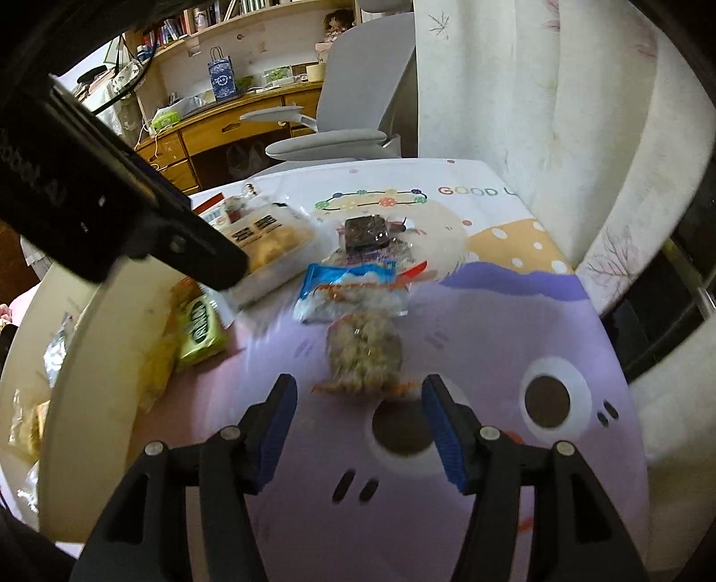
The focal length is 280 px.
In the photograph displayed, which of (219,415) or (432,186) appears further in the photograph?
(432,186)

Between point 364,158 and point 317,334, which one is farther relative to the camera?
point 364,158

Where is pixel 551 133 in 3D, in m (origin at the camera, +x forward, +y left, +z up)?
(0.184, -0.198, 0.179)

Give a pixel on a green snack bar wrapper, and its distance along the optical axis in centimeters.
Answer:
(198, 333), 18.3 centimeters

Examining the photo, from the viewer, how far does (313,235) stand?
0.694 ft

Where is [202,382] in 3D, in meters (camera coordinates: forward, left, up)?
(0.177, 0.117, -0.056)

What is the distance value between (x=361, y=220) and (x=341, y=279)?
84mm

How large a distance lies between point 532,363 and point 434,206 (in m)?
0.20

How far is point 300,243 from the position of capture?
0.680ft

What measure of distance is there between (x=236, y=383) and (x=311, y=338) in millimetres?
64

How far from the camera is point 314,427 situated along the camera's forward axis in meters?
0.15

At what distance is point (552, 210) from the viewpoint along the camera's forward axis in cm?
22.9

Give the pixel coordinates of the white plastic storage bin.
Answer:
[90,358]

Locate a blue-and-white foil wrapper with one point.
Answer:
(354,291)

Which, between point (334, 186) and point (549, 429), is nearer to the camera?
point (549, 429)

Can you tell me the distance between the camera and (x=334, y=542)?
110 millimetres

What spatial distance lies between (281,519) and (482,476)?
12.4 cm

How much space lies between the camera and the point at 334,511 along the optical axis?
0.400 ft

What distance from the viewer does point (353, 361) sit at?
148 millimetres

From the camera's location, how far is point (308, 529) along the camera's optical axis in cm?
11.5
